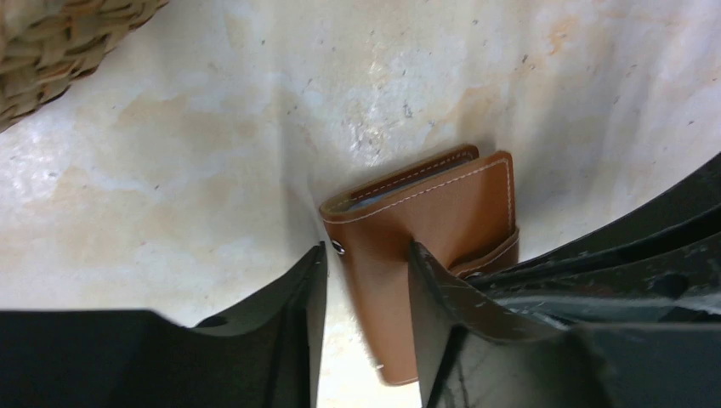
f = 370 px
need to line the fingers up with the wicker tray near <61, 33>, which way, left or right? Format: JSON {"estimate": "left"}
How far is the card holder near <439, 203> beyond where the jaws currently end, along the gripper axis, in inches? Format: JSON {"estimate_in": 0.5}
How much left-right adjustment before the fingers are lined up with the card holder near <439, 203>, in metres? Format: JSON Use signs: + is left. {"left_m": -0.029}
